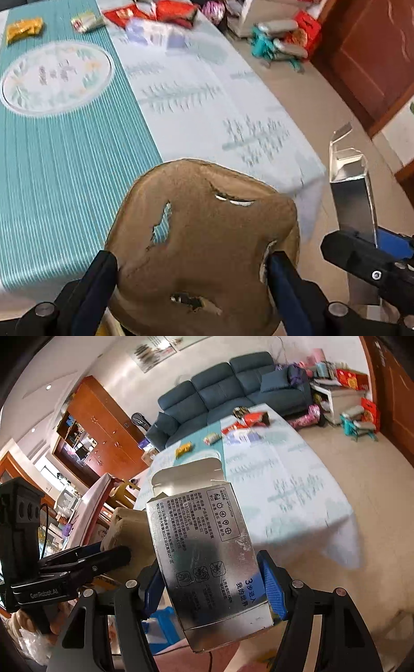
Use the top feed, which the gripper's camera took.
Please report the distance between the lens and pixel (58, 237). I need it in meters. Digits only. 0.259
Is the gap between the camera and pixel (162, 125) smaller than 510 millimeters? yes
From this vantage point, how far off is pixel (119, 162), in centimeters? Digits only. 32.8
